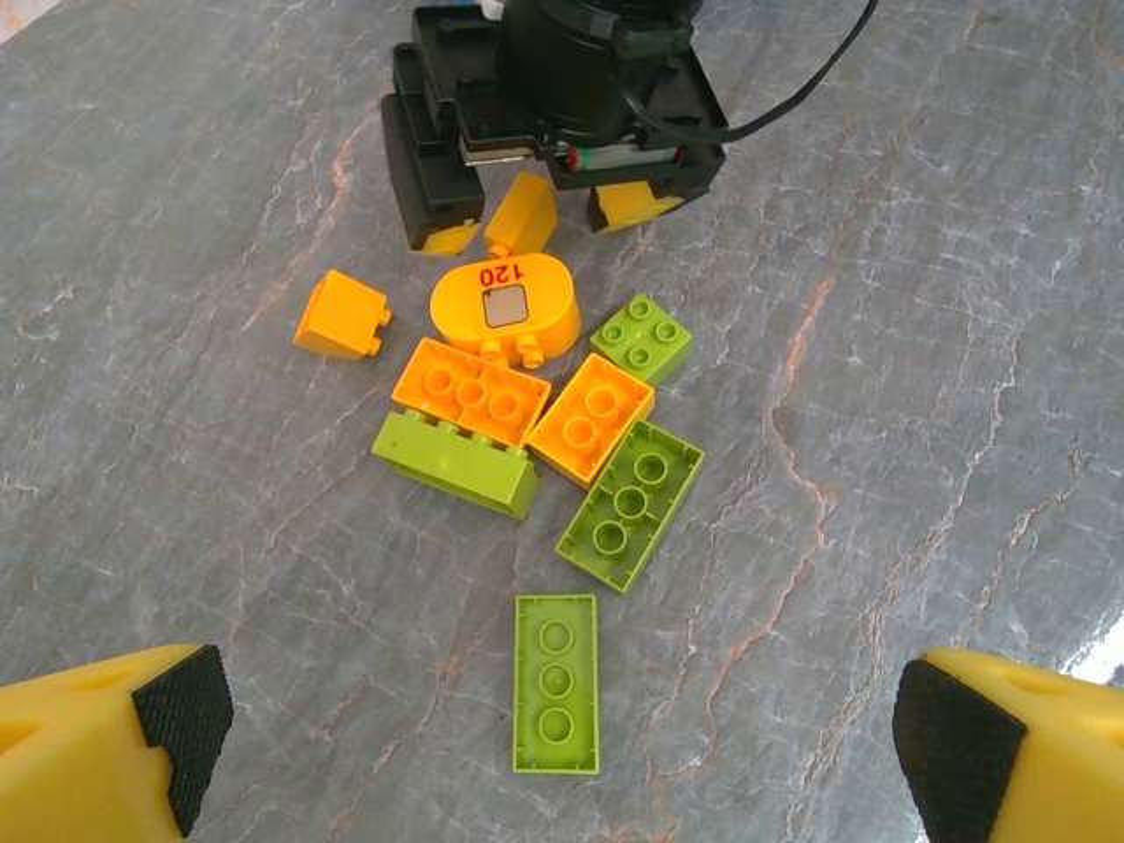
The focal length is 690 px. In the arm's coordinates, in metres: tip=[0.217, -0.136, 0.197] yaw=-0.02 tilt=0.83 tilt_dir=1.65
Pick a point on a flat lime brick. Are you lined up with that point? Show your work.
Flat lime brick: pixel (555, 684)
Where the gripper would land, going straight down: (622, 685)
Gap right in the image: about -0.025 m
Gap up in the image: about 0.001 m
Image right, in the arm's axes = (cos(yaw), sin(yaw)) = (cos(-0.02), sin(-0.02)) = (1.000, -0.020)
Image up, in the arm's axes = (-sin(yaw), cos(yaw)) = (0.020, 1.000)
Move = gap right * image right + gap up * image up = -0.025 * (1.000, -0.020) + 0.001 * (0.020, 1.000) = (-0.025, 0.002) m
Target = tip + move = (0.217, -0.136) + (-0.025, 0.002) = (0.192, -0.134) m
Distance to move = sqrt((-0.025)^2 + 0.002^2) = 0.025 m
Lined up (within 0.02 m)? 0.025 >= 0.02, so no
